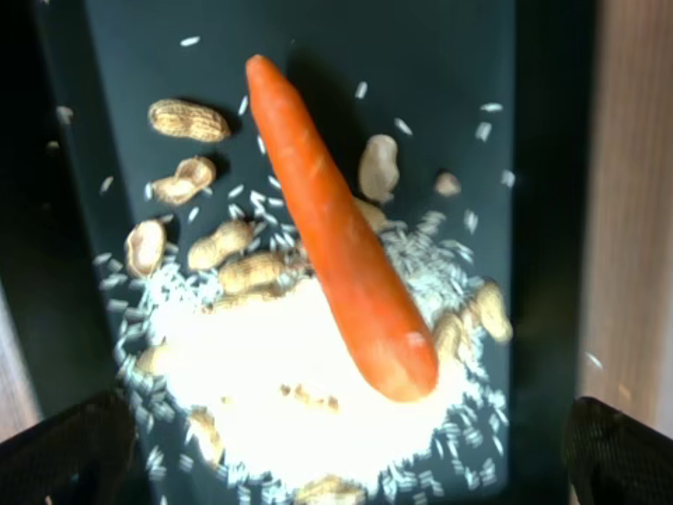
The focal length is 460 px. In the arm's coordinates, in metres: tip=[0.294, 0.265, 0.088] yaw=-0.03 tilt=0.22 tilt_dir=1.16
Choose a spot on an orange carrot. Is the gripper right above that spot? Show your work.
Orange carrot: pixel (379, 317)
Spot straight below the gripper: (332, 303)
Error right in the image ≈ 0.016 m
Error up in the image ≈ -0.005 m
Image right, in the arm's axes = (cos(yaw), sin(yaw)) = (cos(-0.03), sin(-0.03)) = (1.000, -0.030)
Image up, in the arm's axes = (-sin(yaw), cos(yaw)) = (0.030, 1.000)
Move = error right × image right + error up × image up = 0.016 × (1.000, -0.030) + (-0.005) × (0.030, 1.000) = (0.016, -0.005) m
New position = tip + move = (0.294, 0.265) + (0.016, -0.005) = (0.310, 0.260) m
Distance to move = √(0.016² + (-0.005)²) = 0.017 m
Lined up (within 0.02 m)? 0.017 < 0.02, so yes
